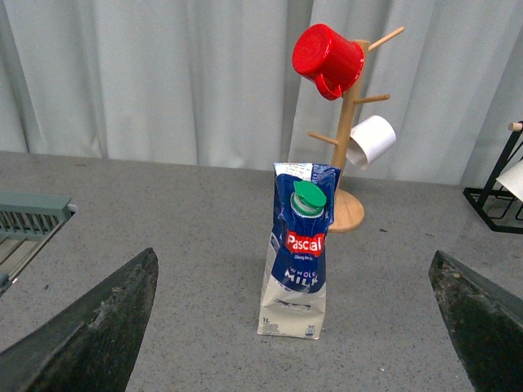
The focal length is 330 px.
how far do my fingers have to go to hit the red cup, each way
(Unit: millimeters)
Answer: 73 right / 20 up / 356 forward
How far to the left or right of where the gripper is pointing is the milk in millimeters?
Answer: 25 right
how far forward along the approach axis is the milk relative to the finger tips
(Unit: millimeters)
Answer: 149
